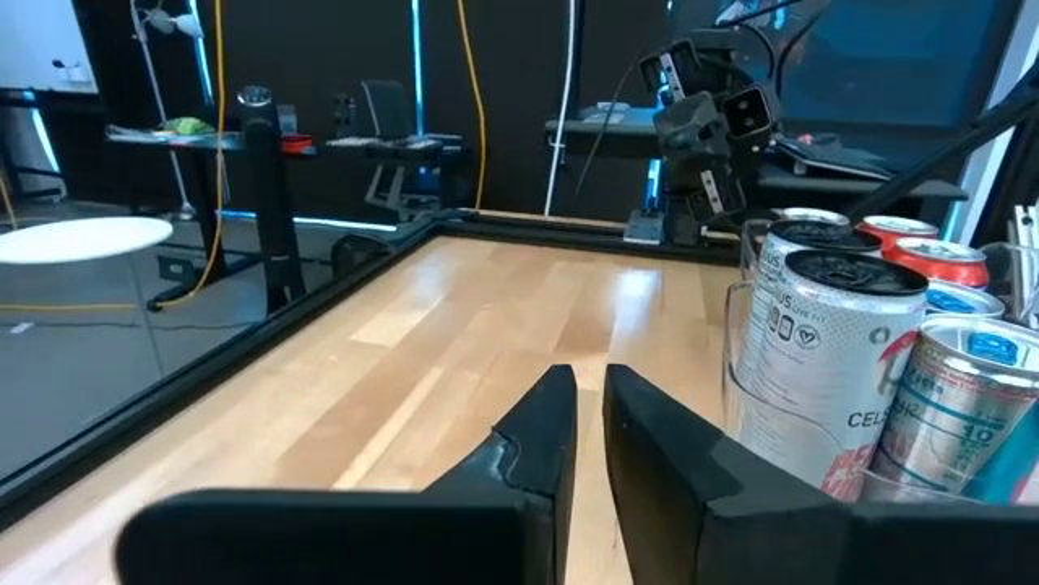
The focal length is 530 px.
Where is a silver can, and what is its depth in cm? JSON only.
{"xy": [968, 389], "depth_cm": 19.7}
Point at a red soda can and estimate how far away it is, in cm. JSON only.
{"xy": [896, 229], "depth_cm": 42.7}
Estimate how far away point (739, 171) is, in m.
0.536
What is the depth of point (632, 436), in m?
0.080
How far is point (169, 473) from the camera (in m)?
0.322
